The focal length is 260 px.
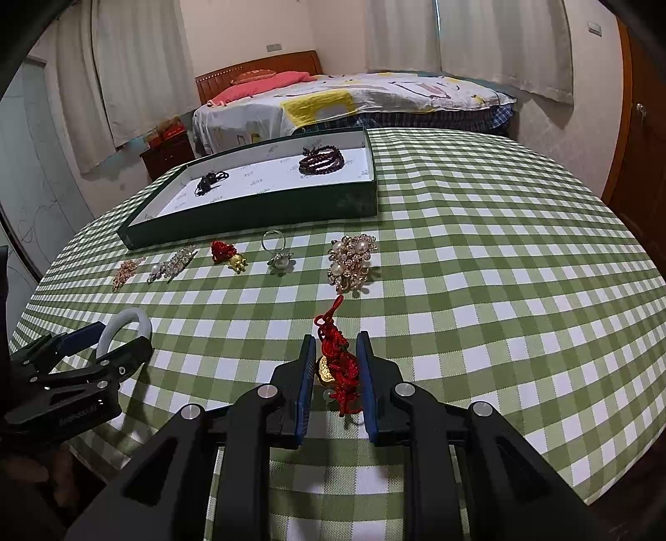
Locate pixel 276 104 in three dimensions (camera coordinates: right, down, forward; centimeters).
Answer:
(-15.6, -46.2, 54.8)

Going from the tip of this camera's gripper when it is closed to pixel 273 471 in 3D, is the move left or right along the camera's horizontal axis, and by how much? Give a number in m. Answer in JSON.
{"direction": "left", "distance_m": 0.031}

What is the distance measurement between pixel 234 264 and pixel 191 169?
0.331 metres

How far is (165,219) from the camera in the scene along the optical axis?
0.228 metres

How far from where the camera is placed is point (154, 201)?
31.3 centimetres

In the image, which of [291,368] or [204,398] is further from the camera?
[204,398]

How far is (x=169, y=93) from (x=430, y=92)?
2229 mm

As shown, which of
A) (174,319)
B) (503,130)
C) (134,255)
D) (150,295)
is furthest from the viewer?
(503,130)

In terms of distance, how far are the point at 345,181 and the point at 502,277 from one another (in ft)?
0.653

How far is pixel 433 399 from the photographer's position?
69mm

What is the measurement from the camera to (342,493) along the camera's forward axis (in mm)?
84

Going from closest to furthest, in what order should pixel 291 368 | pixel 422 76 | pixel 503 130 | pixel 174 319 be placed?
pixel 291 368, pixel 174 319, pixel 503 130, pixel 422 76

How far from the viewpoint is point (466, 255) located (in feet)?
0.572

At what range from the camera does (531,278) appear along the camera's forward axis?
0.489 feet

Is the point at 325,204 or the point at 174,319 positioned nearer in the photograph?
the point at 174,319

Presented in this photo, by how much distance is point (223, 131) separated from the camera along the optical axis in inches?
40.78

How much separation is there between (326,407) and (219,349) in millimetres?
79

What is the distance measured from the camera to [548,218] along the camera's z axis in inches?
7.69

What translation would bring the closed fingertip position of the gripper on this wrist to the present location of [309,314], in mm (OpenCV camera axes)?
(-18, -14, 30)

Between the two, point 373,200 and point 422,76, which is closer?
point 373,200

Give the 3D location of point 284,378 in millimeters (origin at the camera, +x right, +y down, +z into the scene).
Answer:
(-18, 35, 84)

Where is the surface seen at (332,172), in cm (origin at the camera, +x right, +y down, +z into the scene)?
(-0.4, -13.3, 30.2)

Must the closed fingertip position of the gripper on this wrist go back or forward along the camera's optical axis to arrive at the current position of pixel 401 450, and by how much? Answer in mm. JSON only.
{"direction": "back", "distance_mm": 34}

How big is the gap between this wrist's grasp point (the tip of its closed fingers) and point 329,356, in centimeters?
1.8

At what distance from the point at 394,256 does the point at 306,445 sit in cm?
13.9

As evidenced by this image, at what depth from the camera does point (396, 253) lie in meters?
0.187

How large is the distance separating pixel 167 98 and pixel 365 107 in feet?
7.129
